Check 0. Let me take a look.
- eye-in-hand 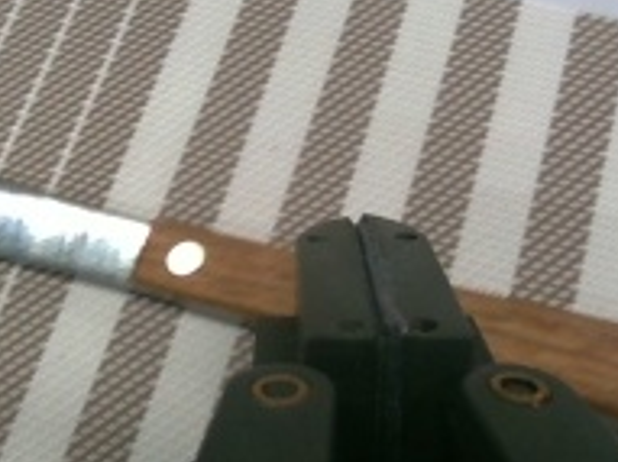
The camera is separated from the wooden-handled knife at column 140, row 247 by 13.3 cm.
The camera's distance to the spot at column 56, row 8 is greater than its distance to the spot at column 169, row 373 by 2.7 cm.
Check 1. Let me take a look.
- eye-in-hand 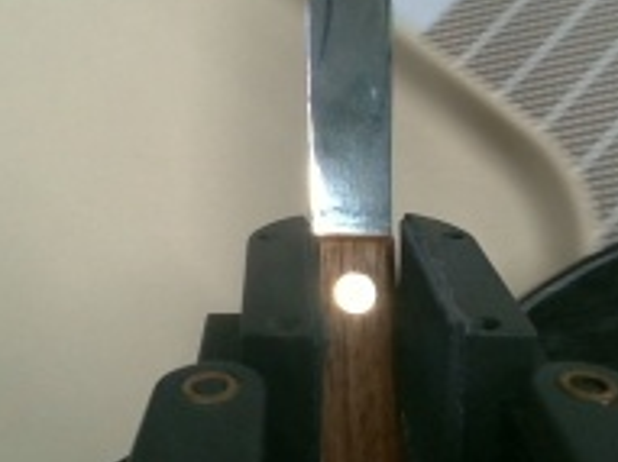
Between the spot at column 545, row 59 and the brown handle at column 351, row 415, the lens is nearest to the brown handle at column 351, row 415.
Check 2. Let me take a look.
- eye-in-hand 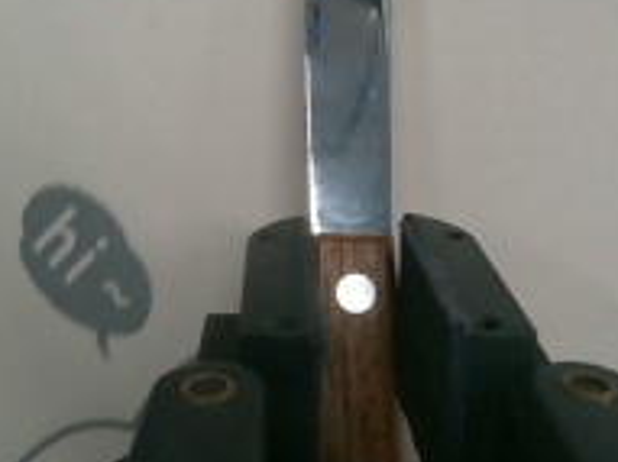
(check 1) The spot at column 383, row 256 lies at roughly 9.4 cm from the camera.
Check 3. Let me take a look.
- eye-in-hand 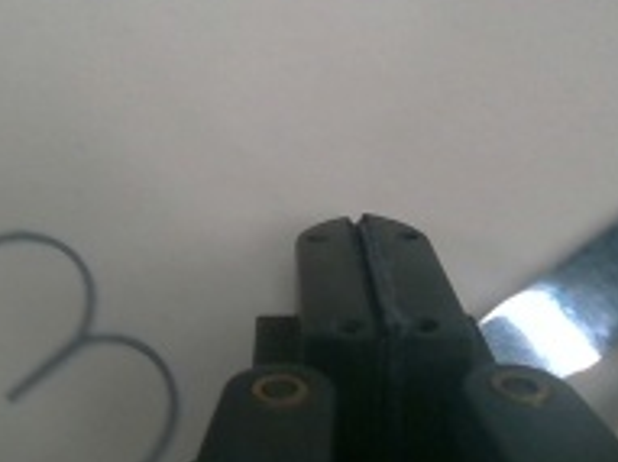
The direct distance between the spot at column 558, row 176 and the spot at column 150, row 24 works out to 7.5 cm.
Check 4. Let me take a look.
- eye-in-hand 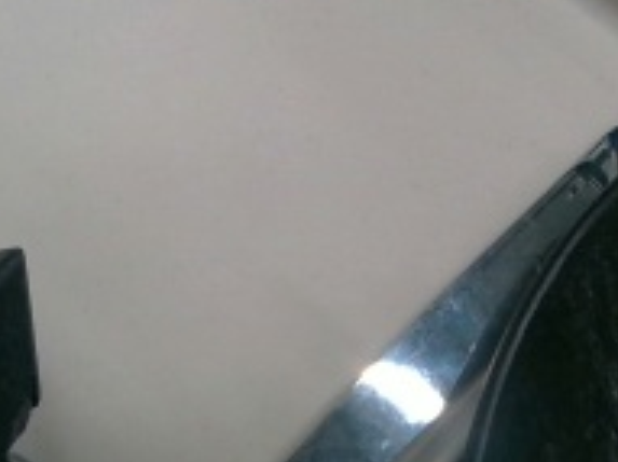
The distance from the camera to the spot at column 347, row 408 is 13.2 cm.
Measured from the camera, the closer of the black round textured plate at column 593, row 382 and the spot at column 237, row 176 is the black round textured plate at column 593, row 382.
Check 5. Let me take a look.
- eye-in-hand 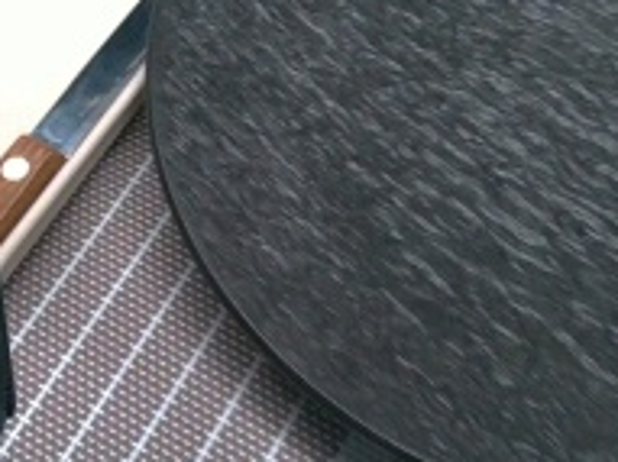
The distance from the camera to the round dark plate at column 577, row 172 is 16.5 cm.
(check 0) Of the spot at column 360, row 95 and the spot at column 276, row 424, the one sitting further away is the spot at column 360, row 95.
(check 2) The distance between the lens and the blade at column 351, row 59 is 10.2 cm.
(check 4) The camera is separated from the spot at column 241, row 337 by 14.0 cm.
